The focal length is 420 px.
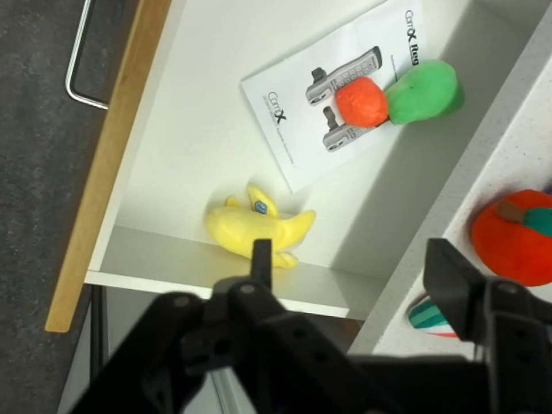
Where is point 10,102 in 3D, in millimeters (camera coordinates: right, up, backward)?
(-628, 247, -987)

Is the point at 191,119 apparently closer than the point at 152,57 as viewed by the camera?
No

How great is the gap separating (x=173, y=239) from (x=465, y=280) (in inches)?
14.40

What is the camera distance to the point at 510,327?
9.8 cm

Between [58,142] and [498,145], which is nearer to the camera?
[498,145]

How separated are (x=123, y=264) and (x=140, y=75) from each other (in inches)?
7.02

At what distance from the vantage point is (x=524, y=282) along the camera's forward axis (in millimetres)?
364

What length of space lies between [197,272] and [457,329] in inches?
12.21

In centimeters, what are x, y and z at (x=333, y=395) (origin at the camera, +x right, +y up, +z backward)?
(1.0, -3.3, -7.5)

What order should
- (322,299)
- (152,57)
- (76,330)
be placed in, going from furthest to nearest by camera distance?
(76,330) > (322,299) > (152,57)

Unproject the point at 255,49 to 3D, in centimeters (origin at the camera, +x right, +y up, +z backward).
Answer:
(-2.0, 15.2, -40.7)

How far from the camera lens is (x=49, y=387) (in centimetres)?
132.7

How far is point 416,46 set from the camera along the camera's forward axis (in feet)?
1.528

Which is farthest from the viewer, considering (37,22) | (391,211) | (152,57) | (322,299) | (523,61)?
(37,22)

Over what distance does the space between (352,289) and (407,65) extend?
27.4 cm

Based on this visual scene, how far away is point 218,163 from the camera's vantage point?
17.46 inches

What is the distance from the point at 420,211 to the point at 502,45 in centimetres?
22.1

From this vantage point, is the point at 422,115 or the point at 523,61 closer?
the point at 523,61

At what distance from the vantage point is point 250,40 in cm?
40.2

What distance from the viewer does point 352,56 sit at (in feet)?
1.459

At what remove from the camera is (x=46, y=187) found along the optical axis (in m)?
1.093

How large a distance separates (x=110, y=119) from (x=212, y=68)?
5.83 inches

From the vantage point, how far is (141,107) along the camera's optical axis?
0.292 metres
